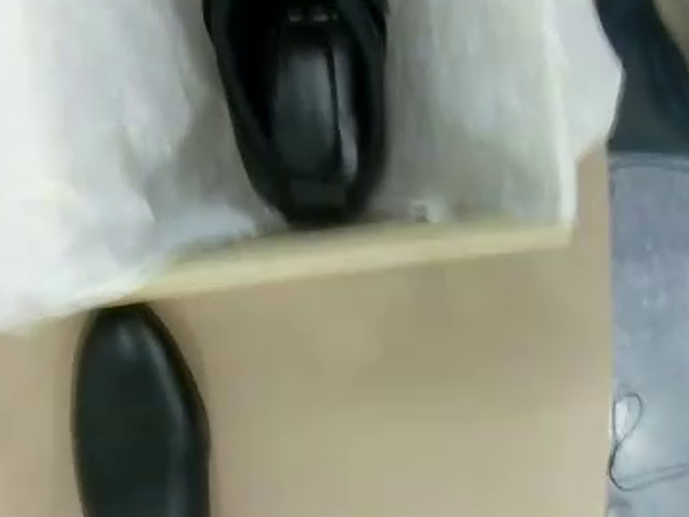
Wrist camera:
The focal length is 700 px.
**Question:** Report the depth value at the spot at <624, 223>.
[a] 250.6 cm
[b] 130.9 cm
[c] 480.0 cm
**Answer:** [b] 130.9 cm

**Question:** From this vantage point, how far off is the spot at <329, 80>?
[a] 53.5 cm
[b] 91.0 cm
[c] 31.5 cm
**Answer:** [c] 31.5 cm

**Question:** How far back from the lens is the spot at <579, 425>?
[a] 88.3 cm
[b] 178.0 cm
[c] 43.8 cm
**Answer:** [c] 43.8 cm

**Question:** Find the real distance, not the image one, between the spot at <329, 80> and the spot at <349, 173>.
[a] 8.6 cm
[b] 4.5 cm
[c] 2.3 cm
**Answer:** [b] 4.5 cm

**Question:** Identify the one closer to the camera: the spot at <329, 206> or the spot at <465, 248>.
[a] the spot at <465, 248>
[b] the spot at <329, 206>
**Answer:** [a] the spot at <465, 248>

